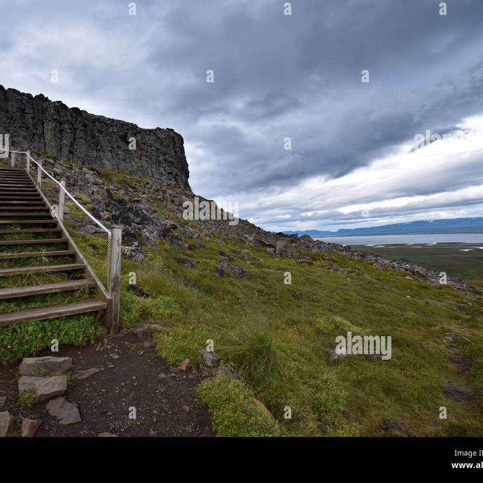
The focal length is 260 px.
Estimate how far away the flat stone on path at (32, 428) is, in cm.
321.7
